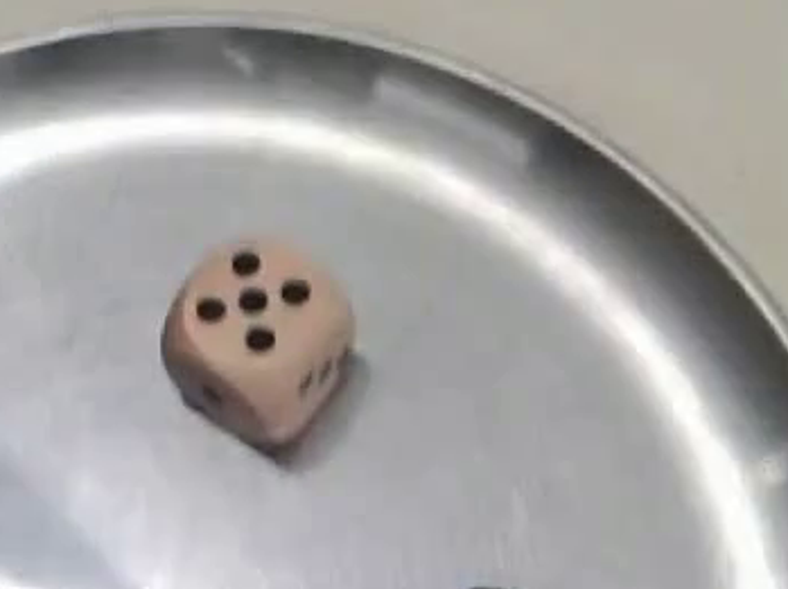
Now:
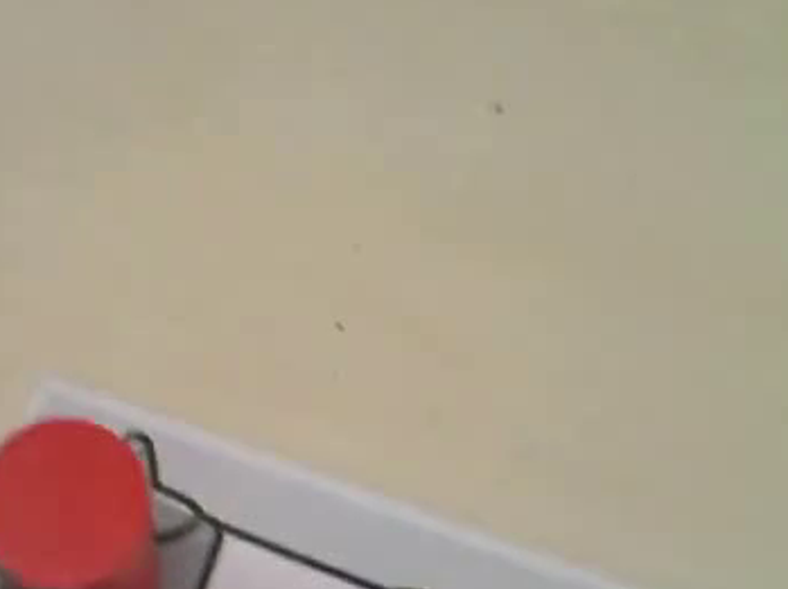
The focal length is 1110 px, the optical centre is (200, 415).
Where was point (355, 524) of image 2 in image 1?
out of view
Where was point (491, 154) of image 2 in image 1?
out of view
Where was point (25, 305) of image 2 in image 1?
out of view
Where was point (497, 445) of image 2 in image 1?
out of view
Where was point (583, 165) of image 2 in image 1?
out of view
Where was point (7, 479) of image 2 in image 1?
out of view
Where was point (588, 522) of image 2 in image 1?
out of view
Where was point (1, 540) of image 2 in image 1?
out of view
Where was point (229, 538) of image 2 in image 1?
out of view
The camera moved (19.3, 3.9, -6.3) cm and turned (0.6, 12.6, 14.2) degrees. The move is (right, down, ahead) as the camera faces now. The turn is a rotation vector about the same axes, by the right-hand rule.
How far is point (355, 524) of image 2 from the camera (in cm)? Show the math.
Match in image 1: out of view, so can't triangulate
Depth ≈ 26.9 cm
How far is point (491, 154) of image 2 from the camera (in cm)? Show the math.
Match in image 1: out of view, so can't triangulate
Depth ≈ 31.4 cm
